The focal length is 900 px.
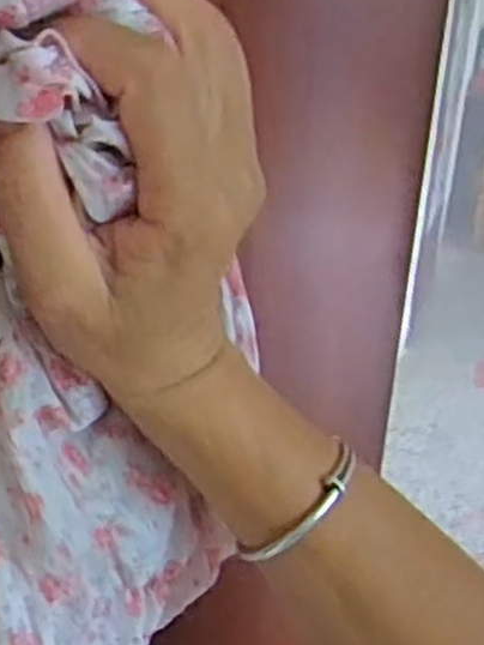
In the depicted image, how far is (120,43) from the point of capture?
0.255 metres

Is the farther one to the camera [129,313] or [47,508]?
[47,508]

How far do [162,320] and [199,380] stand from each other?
0.121ft

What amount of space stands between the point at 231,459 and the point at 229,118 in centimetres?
11.8

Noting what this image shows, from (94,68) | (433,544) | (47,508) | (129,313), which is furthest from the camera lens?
(433,544)

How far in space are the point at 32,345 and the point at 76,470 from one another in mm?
51

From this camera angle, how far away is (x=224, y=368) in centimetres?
32.9

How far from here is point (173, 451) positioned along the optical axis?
0.328 meters

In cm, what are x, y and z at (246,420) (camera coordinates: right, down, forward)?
(0.2, 3.5, 32.7)

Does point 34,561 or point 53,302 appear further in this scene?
point 34,561

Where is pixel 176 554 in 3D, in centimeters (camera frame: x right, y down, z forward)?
(-2.7, 9.6, 37.0)

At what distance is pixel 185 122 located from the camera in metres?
0.268

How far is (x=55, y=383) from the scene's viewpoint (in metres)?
0.319

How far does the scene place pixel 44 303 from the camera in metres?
0.276

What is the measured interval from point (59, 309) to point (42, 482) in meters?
0.071

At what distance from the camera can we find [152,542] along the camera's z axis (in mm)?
348

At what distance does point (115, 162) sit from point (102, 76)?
25 millimetres

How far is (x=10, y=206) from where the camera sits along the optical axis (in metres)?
0.262

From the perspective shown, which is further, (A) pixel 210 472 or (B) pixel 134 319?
(A) pixel 210 472

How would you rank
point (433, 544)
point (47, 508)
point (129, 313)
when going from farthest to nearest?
point (433, 544) → point (47, 508) → point (129, 313)

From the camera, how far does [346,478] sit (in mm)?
329

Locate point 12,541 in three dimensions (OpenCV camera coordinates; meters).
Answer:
(-0.085, 0.081, 0.326)
